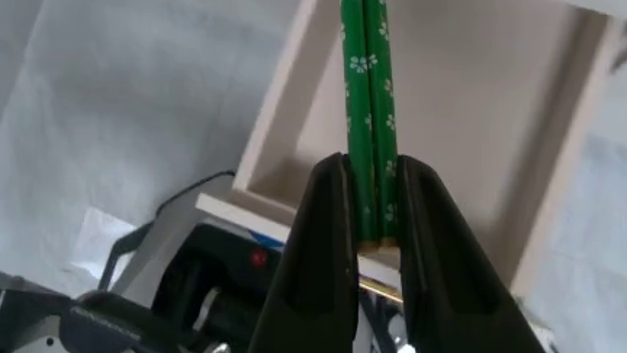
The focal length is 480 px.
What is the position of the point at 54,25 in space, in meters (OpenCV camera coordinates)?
(-0.643, -0.376, 1.212)

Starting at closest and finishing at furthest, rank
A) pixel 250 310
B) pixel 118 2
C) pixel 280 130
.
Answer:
pixel 280 130, pixel 250 310, pixel 118 2

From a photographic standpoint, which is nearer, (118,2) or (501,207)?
(501,207)

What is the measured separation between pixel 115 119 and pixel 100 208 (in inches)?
8.69

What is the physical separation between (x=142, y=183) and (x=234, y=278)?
42.3 cm

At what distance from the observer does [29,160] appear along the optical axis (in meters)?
1.24

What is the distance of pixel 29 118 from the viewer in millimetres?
1235

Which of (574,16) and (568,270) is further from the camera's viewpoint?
(568,270)

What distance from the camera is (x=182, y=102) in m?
1.12

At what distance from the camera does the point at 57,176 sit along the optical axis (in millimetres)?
1216

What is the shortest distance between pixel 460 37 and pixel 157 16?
788 mm

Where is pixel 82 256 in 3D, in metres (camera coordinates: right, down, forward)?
(-0.577, 0.200, 1.210)

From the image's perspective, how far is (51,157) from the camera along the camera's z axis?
4.003 ft

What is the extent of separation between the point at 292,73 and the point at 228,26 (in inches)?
24.68

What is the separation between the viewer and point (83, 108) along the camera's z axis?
1192 mm

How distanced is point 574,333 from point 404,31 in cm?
71.6

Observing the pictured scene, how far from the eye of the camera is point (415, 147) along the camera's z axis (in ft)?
2.10

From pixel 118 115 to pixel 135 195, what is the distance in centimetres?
19.7

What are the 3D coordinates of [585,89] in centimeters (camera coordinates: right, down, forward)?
(27.5, -8.8, 46.4)

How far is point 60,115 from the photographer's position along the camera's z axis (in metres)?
1.21

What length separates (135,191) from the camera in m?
1.16

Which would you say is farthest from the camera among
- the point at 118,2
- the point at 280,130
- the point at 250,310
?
the point at 118,2

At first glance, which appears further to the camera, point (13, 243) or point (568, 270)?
point (13, 243)
